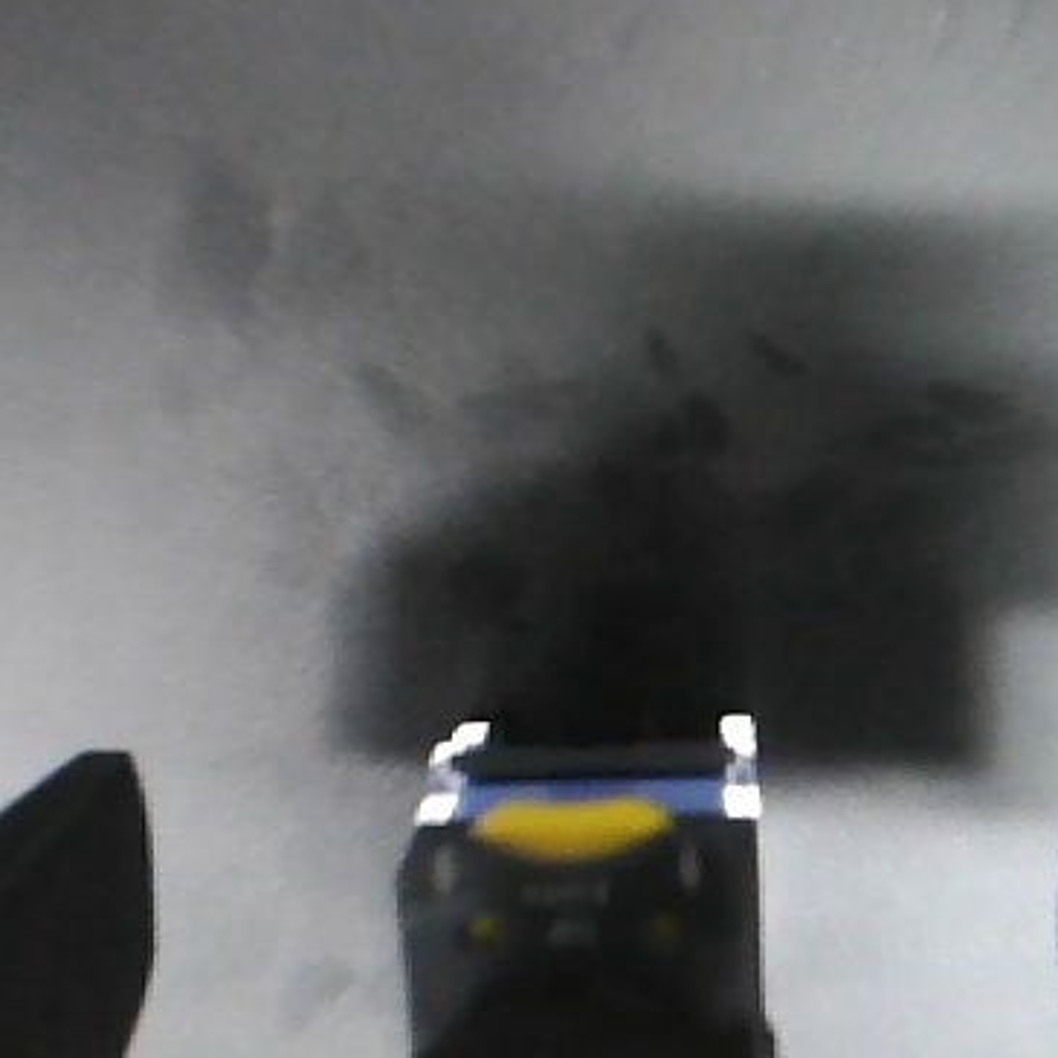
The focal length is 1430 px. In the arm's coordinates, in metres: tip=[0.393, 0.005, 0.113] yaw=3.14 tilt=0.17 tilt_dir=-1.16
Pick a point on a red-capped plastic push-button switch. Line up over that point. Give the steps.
Red-capped plastic push-button switch: at (578, 1042)
Going straight down, the gripper lands at: (617, 843)
Error right in the picture ≈ -0.002 m
Error up in the picture ≈ -0.008 m
Picture right, in the arm's axes = (cos(yaw), sin(yaw)) = (cos(3.14), sin(3.14)) = (-1.000, 0.002)
Picture up, in the arm's axes = (-sin(yaw), cos(yaw)) = (-0.002, -1.000)
Move = error right × picture right + error up × picture up = -0.002 × (-1.000, 0.002) + (-0.008) × (-0.002, -1.000) = (0.002, 0.008) m
New position = tip + move = (0.393, 0.005) + (0.002, 0.008) = (0.395, 0.013) m
Length of the move = √(0.002² + 0.008²) = 0.008 m
Lined up to begin with (within 0.02 m)? 0.008 < 0.02, so yes
